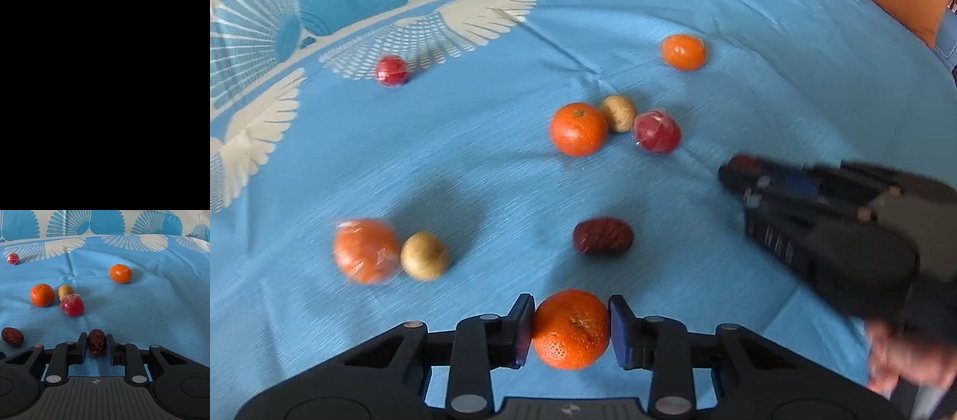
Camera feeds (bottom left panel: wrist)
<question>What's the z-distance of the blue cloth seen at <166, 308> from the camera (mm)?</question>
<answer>204mm</answer>
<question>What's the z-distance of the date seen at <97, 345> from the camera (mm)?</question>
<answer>128mm</answer>
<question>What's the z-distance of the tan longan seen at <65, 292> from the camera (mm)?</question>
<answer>212mm</answer>
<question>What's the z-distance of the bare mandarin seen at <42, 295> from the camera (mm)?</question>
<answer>200mm</answer>
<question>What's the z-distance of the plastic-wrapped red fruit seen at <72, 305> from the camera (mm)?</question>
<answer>188mm</answer>
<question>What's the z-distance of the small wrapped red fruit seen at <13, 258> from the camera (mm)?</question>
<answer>300mm</answer>
